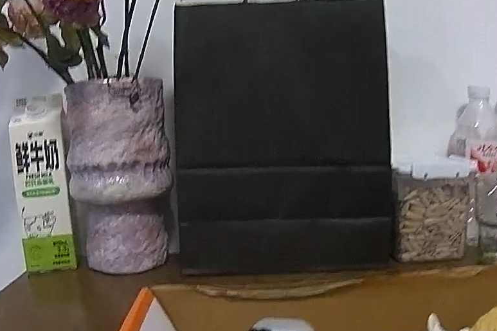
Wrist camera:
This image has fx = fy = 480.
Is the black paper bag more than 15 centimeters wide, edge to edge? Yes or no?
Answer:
Yes
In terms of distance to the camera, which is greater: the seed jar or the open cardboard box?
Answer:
The seed jar
